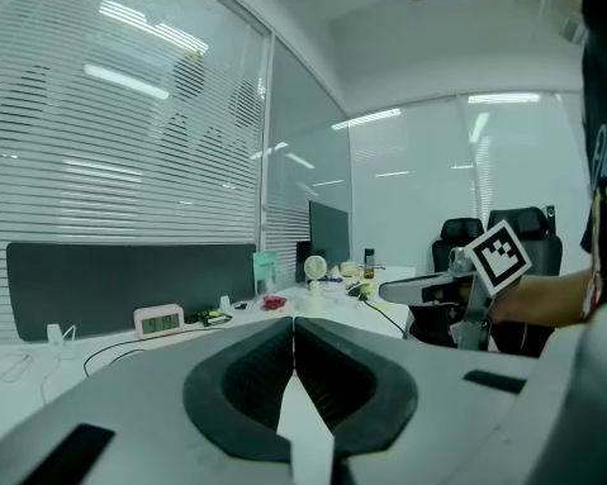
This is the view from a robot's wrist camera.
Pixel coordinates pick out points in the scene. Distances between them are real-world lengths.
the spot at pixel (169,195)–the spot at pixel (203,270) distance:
0.284 m
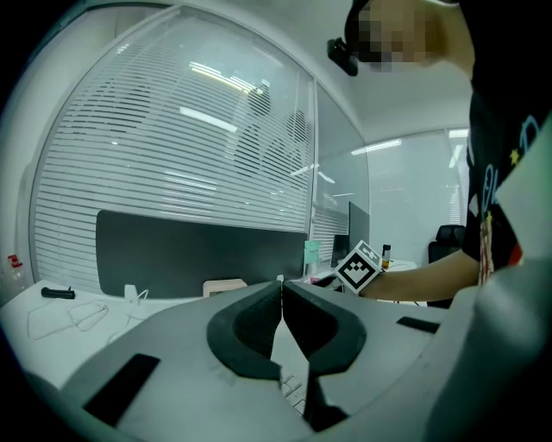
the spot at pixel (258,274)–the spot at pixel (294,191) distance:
0.458 m
